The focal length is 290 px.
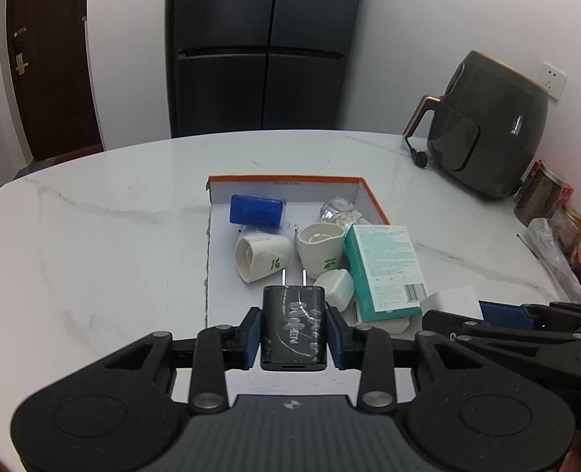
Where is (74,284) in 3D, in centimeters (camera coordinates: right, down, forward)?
(-27.7, 5.8, 28.8)

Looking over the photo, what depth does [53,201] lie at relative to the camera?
39.4cm

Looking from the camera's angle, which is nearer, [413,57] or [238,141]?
[238,141]

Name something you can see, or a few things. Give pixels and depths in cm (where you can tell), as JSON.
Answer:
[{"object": "small white charger", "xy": [335, 289], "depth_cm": 27.7}, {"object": "teal bandage box", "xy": [386, 269], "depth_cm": 27.5}, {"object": "brown door", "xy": [48, 63]}, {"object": "dark air fryer", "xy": [488, 129], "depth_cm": 45.0}, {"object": "blue case", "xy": [257, 210], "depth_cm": 31.8}, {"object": "white marble table", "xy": [102, 256], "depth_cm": 32.7}]

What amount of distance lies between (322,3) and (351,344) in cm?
142.4

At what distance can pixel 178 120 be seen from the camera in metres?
1.218

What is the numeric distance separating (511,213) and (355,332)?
655 mm

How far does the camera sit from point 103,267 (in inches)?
12.37

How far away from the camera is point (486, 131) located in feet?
1.486

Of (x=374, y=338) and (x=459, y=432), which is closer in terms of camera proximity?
(x=459, y=432)

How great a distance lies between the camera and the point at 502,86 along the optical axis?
1.306 feet

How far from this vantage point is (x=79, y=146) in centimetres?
180.2

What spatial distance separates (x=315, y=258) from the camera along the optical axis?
12.13 inches

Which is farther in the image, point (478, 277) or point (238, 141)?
point (238, 141)

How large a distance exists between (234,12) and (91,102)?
1411 mm

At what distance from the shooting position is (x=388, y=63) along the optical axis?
3.397 ft

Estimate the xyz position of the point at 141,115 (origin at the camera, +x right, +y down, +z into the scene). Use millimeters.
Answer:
(-677, -556, 1108)

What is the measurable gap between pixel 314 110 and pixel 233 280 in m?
1.297
